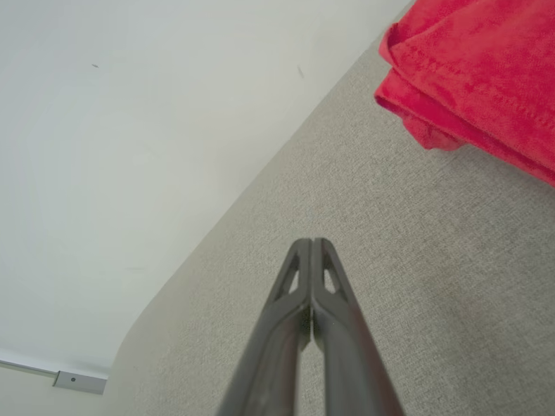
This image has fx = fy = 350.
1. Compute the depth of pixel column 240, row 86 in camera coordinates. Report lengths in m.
Roughly 0.555 m from the viewpoint.
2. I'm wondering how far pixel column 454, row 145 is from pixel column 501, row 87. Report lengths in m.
Best guess: 0.042 m.
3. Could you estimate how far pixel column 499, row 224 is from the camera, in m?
Depth: 0.145 m.
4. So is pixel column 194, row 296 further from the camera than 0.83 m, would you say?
Nope
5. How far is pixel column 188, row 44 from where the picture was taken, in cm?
It's about 51.6 cm away.
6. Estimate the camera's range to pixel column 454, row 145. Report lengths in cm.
15.4 cm, roughly.
